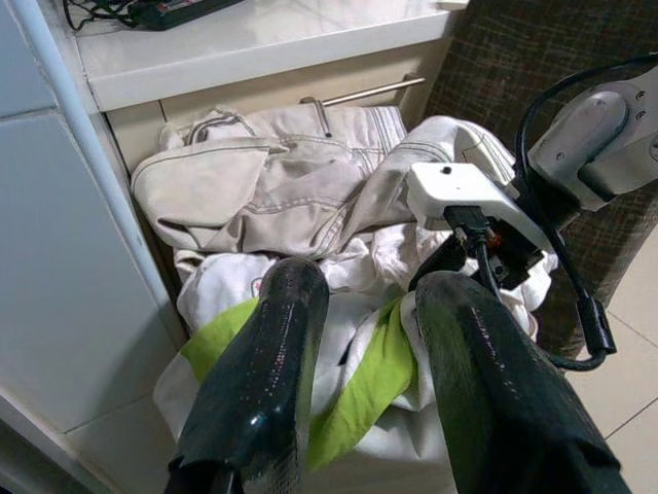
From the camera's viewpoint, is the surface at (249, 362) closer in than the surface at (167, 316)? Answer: yes
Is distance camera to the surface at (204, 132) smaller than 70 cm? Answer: yes
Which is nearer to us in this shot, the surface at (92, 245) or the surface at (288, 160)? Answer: the surface at (92, 245)
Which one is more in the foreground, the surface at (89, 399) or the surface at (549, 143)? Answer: the surface at (549, 143)
